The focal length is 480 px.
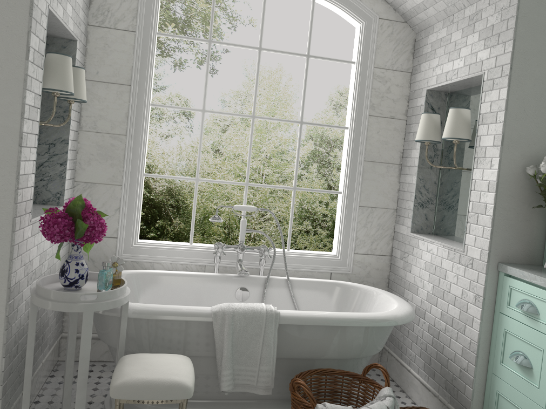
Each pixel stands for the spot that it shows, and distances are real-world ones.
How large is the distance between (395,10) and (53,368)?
12.1 feet

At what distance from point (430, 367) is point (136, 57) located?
297 cm

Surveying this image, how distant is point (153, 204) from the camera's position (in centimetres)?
852

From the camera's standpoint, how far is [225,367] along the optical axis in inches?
98.1

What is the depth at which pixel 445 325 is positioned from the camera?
10.2 feet

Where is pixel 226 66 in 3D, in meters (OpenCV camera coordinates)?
(-0.85, -2.50, 8.52)

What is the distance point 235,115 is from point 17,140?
1709mm

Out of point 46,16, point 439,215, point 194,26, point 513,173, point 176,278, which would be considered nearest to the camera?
point 46,16

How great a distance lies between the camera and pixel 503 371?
105 inches

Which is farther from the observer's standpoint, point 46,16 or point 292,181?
point 292,181

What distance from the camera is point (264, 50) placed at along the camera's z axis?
3615mm

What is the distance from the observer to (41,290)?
220 cm

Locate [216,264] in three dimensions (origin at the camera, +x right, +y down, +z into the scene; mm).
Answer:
(-409, 437, 3502)

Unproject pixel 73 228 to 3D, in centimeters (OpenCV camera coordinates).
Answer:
(-94, 11, 226)

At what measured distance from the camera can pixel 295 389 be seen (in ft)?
7.81

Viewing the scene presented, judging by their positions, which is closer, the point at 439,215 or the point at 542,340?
the point at 542,340

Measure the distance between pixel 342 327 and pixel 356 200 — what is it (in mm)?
1314

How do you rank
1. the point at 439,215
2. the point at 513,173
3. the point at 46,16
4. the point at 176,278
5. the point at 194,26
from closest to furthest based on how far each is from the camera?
the point at 46,16 < the point at 513,173 < the point at 176,278 < the point at 439,215 < the point at 194,26

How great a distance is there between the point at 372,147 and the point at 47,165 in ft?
7.82

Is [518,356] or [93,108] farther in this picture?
[93,108]

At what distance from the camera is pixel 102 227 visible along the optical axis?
2.33m

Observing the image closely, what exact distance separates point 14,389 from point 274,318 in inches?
54.5

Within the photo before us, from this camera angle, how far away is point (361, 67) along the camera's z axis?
3738 millimetres
